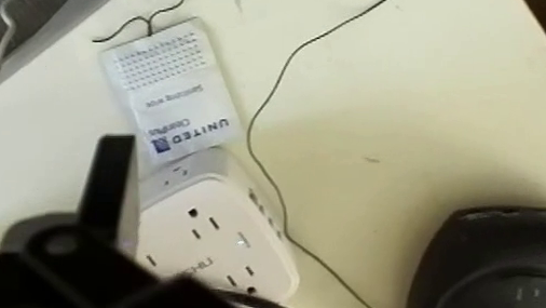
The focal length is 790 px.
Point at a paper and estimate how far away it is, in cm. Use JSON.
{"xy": [171, 89], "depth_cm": 47.6}
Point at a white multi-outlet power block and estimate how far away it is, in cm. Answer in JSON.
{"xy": [217, 236], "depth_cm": 46.5}
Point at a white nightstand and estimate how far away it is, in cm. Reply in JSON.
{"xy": [427, 122], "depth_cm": 48.2}
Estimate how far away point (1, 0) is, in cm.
114.7
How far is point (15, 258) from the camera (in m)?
0.115
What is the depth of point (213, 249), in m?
0.467
